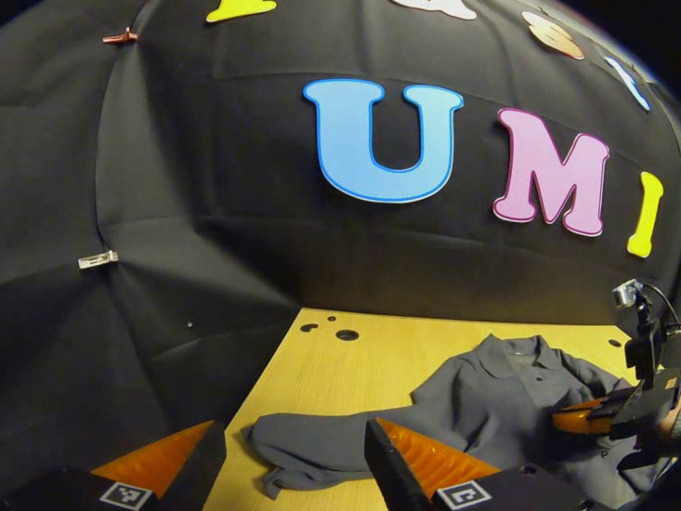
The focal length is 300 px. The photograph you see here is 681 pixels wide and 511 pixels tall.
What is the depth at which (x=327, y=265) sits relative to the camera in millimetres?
244

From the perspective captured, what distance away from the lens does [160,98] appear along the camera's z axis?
0.18 metres

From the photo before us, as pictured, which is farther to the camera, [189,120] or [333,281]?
[333,281]

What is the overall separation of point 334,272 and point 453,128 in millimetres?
163

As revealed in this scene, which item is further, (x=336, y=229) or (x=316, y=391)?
(x=336, y=229)

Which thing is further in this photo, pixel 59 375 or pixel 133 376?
pixel 133 376

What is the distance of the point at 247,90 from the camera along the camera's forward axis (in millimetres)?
181

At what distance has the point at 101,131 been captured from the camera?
169 mm

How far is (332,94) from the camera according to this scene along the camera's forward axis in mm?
182

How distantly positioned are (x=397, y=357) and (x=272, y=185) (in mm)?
174

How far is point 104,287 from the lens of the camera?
19.0 centimetres

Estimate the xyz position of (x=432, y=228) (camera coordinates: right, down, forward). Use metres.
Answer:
(0.072, -0.025, 0.224)

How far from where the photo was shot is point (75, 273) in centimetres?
16.1

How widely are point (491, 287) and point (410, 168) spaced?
0.14m

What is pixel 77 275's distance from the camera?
16.3 centimetres

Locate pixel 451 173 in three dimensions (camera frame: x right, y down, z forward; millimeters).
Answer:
(83, -70, 203)

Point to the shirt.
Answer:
(491, 398)

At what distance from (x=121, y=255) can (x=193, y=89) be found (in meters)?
0.17
